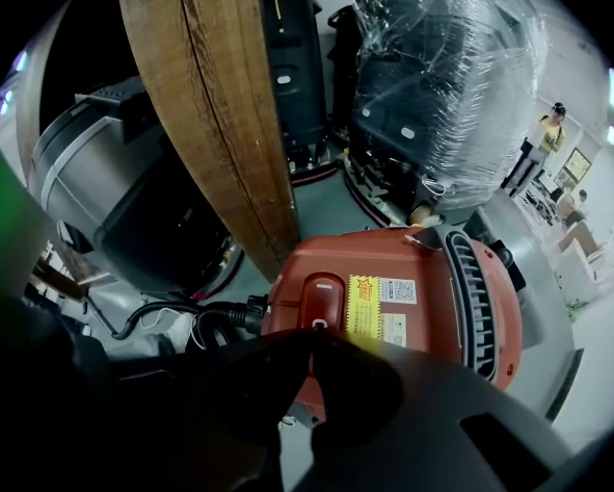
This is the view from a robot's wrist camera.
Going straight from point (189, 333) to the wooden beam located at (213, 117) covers 63.8 cm.
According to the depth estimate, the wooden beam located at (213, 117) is 15.8 cm from the camera.
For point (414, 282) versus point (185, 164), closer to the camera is point (414, 282).
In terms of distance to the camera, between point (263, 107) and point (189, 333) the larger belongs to point (189, 333).
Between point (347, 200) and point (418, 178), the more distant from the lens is point (347, 200).
